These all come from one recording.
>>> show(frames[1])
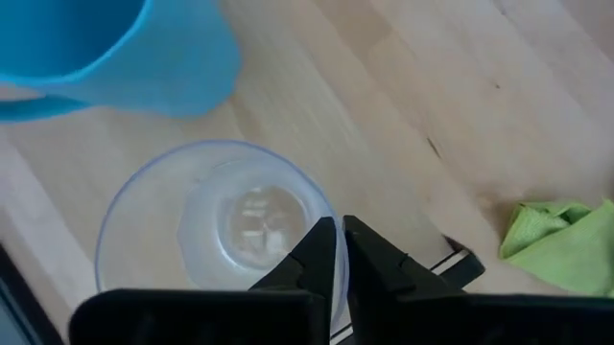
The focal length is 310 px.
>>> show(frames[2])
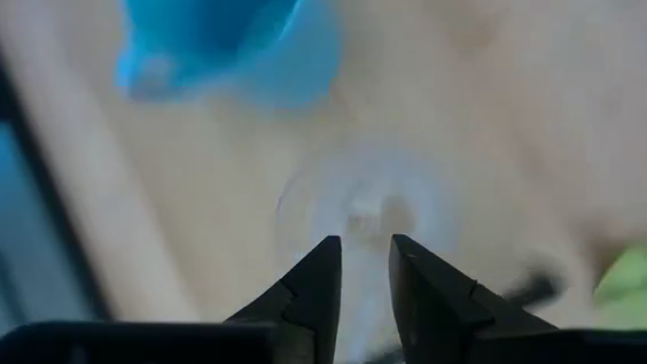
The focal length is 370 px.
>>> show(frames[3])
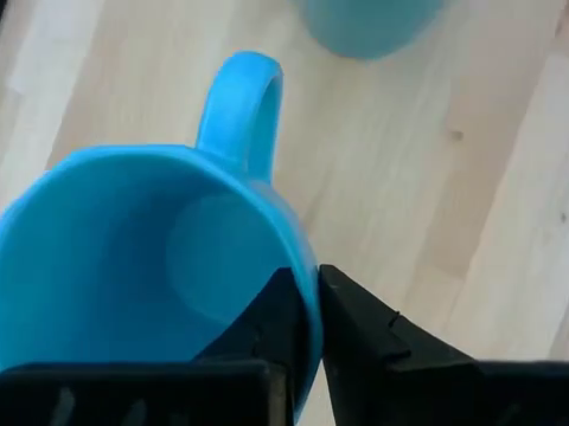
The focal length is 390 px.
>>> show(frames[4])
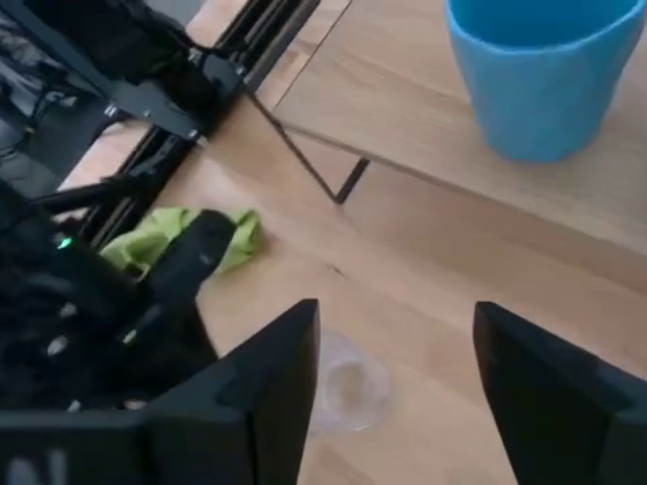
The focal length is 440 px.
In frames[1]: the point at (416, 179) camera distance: 32.6 cm
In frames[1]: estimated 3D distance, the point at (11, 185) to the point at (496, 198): 56.4 cm
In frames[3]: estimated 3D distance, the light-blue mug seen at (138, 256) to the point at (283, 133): 26.3 cm
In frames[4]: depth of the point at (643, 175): 22.3 cm
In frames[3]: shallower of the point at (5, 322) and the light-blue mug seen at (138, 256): The point at (5, 322)
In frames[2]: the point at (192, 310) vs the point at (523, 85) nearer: The point at (523, 85)
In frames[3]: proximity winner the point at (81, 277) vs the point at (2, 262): The point at (2, 262)
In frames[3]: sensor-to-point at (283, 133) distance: 37.9 cm
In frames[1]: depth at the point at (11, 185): 38.0 cm
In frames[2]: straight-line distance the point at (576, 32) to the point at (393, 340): 34.5 cm
